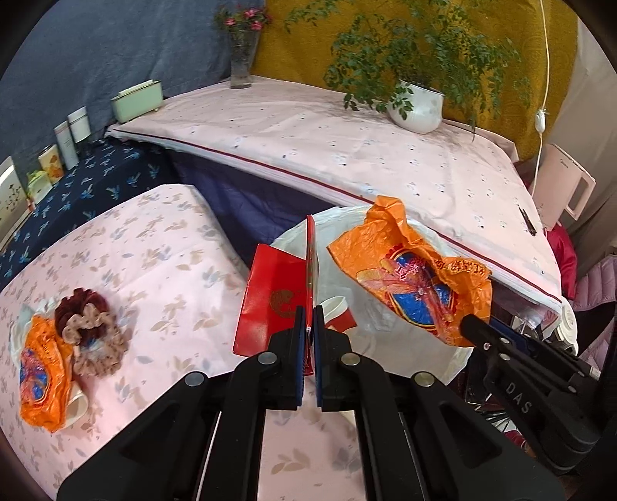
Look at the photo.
The straight-line distance between the red paper envelope located at [270, 305] and the spot at [500, 345] is 15.3 cm.
The range from the camera to the red paper envelope located at [270, 305] is 15.5 cm.
The camera sees the spot at [508, 223] at a depth of 32.5 cm.
From the viewpoint of this photo, the spot at [197, 99] is 69.5 cm away.
The camera depth at the spot at [190, 300] is 22.7 cm.
